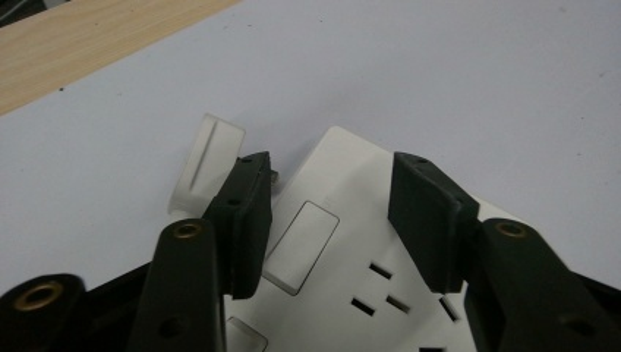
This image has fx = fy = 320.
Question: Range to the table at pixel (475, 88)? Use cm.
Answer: roughly 16.4 cm

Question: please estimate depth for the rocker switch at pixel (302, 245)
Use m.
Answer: roughly 0.105 m

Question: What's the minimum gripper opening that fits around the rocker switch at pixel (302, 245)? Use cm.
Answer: roughly 1.3 cm

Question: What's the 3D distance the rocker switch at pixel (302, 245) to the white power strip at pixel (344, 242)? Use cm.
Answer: roughly 1.4 cm

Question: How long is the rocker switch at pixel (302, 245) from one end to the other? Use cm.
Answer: roughly 2.9 cm

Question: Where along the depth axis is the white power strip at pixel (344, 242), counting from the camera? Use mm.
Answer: roughly 105 mm

